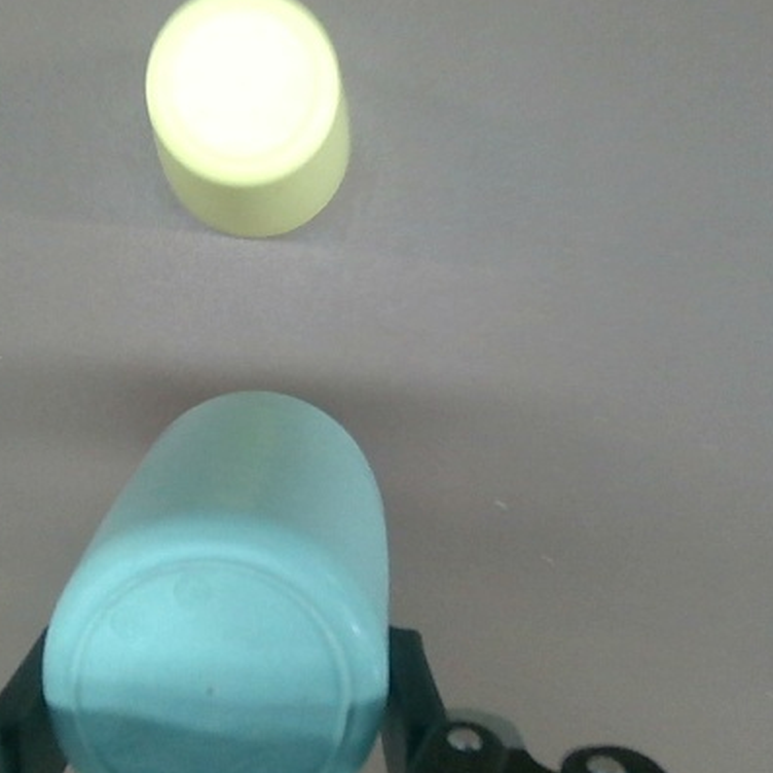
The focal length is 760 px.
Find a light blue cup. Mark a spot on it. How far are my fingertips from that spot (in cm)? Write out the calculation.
Where the fingertips would meet: pixel (237, 664), depth ≈ 16.4 cm
Light blue cup: pixel (215, 649), depth ≈ 12.1 cm
Forward = object depth − fingertip depth = 12.1 − 16.4 = -4.3 cm
Right of the fingertips ≈ -0.1 cm
Down from the fingertips ≈ -1.8 cm
Total distance = √(forward² + right² + down²) = √((-4.3)² + (-0.1)² + (-1.8)²) = 4.7 cm
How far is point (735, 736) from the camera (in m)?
0.330
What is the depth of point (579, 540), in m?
0.318
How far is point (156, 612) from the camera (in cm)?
12.1
